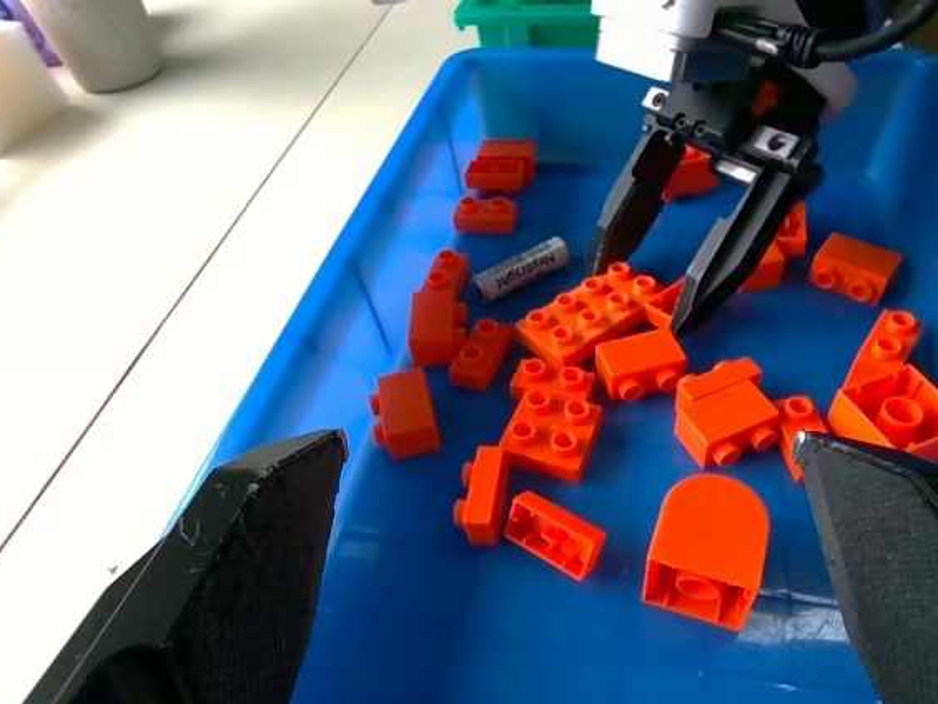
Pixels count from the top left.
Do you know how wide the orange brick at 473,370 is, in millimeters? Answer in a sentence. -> The true width of the orange brick at 473,370 is 16 mm.
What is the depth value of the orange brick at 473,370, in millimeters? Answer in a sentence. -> The distance from the camera to the orange brick at 473,370 is 256 mm.
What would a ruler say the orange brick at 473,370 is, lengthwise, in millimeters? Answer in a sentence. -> A ruler laid along the orange brick at 473,370 would read about 30 mm.
